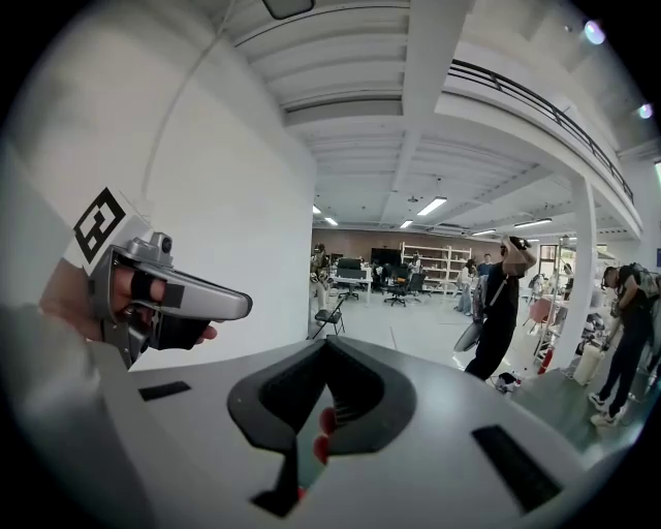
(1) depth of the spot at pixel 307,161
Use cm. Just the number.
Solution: 188.3
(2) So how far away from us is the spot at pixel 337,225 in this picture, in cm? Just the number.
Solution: 511.9
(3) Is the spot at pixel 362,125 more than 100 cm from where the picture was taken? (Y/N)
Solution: Y.
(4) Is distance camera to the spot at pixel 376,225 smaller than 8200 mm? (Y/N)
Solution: Y.
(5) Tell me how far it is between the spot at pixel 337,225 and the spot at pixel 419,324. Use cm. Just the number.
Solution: 377.0
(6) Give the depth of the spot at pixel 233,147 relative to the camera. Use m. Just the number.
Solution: 0.783
